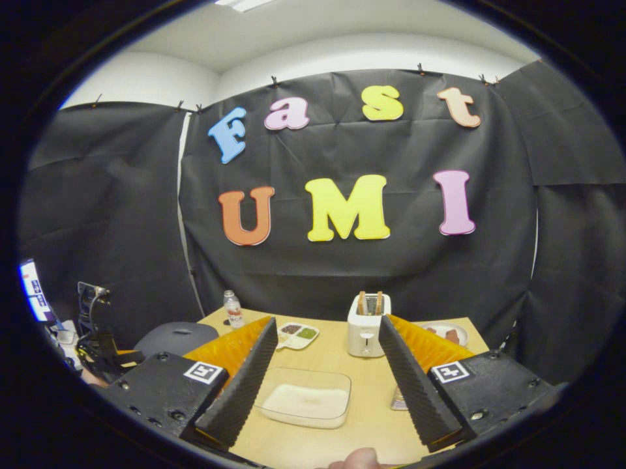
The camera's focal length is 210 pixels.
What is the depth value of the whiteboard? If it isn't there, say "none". none
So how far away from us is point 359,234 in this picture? Around 854 mm.
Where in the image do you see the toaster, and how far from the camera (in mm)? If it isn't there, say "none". 366,332, 506 mm
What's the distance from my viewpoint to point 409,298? Around 785 mm.
